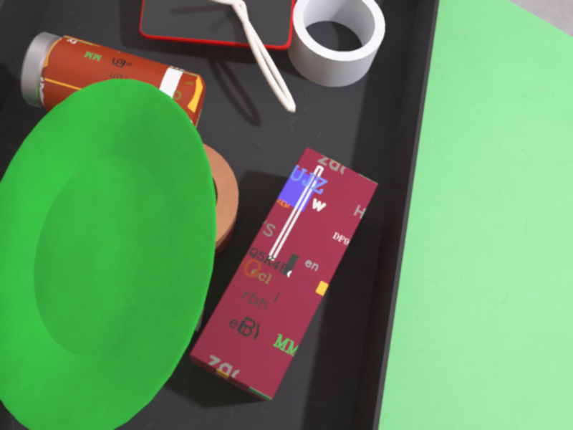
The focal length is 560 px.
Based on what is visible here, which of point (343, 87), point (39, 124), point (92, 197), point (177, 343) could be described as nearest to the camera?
point (177, 343)

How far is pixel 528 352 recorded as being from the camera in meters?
0.534

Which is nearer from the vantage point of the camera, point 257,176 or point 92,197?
point 92,197

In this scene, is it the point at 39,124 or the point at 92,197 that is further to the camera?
the point at 39,124

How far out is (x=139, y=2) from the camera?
23.89 inches

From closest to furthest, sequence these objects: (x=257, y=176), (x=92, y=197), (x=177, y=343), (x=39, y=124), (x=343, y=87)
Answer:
(x=177, y=343), (x=92, y=197), (x=39, y=124), (x=257, y=176), (x=343, y=87)

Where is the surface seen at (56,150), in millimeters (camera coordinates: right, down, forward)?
(-186, -53, 452)

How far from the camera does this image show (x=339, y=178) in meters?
0.485

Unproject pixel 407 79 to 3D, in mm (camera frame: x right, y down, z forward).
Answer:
(132, -148, 607)

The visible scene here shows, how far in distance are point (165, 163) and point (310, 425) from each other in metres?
0.262

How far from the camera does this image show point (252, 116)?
1.895 ft

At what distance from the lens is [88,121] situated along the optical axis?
435 millimetres

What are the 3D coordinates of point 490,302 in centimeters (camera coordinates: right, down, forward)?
(20.0, 8.6, 54.6)

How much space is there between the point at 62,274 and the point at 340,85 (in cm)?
34.2

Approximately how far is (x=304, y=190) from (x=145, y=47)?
9.94 inches

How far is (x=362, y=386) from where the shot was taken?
0.481 meters

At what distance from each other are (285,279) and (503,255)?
24.9 cm

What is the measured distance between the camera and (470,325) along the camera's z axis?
1.757 ft

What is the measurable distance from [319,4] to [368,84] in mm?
100

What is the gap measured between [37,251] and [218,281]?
0.157m

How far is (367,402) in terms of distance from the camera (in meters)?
0.453

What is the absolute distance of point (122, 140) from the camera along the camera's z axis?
0.417 metres
